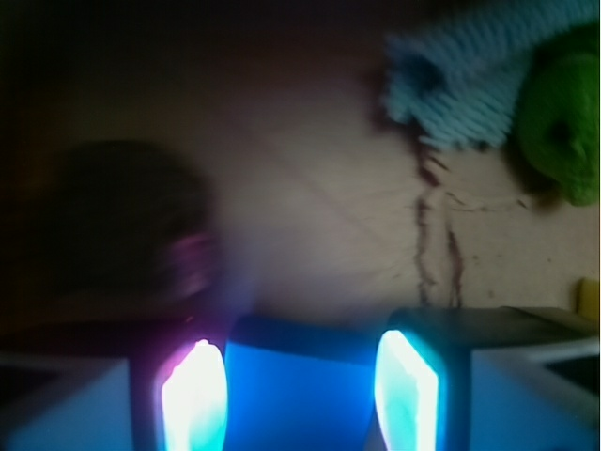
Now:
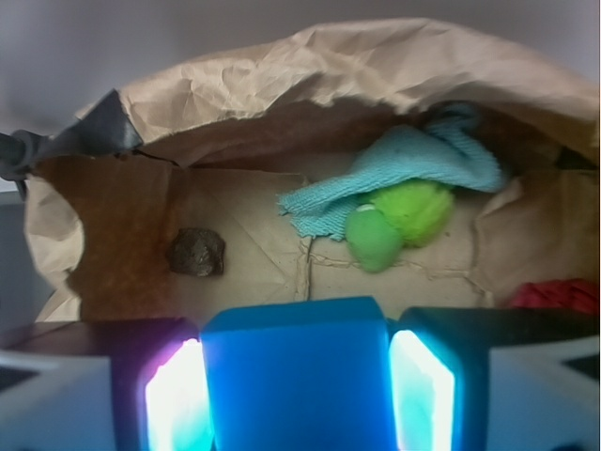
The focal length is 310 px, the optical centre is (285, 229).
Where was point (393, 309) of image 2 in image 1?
[594, 273]
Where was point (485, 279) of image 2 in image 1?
out of view
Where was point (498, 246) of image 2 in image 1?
out of view
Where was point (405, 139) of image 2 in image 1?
out of view
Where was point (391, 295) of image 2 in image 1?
[587, 248]
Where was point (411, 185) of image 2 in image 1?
out of view
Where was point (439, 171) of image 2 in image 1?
out of view
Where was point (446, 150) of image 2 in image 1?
out of view
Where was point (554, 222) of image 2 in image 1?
out of view
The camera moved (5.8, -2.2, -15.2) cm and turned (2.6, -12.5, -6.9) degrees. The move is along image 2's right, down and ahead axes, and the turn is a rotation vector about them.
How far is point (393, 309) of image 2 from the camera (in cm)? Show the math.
In image 1: (594, 273)
Lens distortion: too large to triangulate
Depth by eye ≈ 23.1 cm
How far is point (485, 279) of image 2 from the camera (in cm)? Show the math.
In image 1: out of view, so can't triangulate
Depth by eye ≈ 21.7 cm
